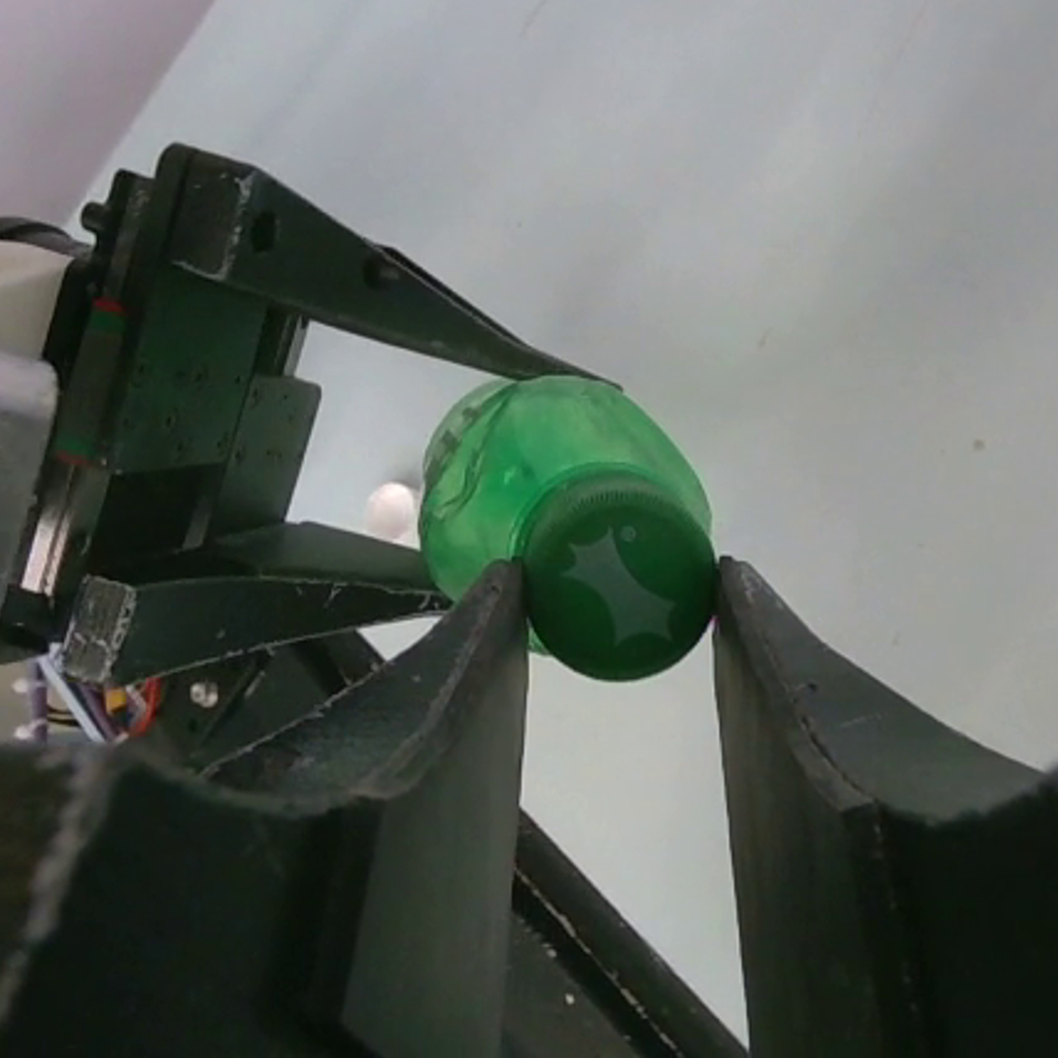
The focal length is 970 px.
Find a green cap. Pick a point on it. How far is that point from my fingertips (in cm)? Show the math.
Where the fingertips would meet: pixel (623, 580), depth ≈ 14.9 cm
Green cap: pixel (624, 574), depth ≈ 14.4 cm
Ahead = object depth − fingertip depth = 14.4 − 14.9 = -0.5 cm
Right of the fingertips ≈ 0.0 cm
Down from the fingertips ≈ -0.1 cm
Distance = √(ahead² + right² + down²) = √((-0.5)² + 0.0² + (-0.1)²) = 0.5 cm
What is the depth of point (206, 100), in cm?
63.4
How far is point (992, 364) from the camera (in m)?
0.397
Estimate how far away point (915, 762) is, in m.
0.073
